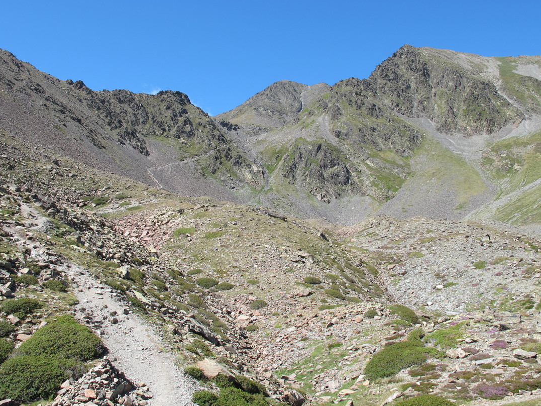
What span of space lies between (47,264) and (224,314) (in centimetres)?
1595

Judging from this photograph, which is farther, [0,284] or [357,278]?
[357,278]

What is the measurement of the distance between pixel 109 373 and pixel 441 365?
18.6 meters

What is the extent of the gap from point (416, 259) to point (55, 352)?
189 ft

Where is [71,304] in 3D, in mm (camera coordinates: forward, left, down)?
(19786, 12188, 6239)

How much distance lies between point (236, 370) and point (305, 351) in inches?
294

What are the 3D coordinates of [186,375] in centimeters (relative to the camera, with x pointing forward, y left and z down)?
(1672, 436, 893)

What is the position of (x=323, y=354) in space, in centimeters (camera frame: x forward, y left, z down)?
(2501, -407, 1175)

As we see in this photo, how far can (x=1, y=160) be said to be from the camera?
2592 inches

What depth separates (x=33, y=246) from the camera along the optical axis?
79.3 feet

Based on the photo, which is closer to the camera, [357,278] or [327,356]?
[327,356]

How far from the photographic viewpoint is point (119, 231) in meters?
52.0

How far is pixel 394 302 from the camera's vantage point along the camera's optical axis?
45.2 metres

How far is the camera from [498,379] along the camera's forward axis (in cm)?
1691

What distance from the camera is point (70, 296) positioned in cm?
2055

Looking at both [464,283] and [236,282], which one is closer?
[236,282]

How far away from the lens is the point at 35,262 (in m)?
22.4

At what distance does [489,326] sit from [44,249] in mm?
33011

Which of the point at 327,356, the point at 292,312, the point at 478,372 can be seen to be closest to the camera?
the point at 478,372

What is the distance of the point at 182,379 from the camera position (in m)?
16.4

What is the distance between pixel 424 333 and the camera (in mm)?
24375

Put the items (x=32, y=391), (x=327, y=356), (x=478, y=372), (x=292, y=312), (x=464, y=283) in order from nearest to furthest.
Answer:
(x=32, y=391) < (x=478, y=372) < (x=327, y=356) < (x=292, y=312) < (x=464, y=283)

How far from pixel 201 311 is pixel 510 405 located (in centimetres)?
2249
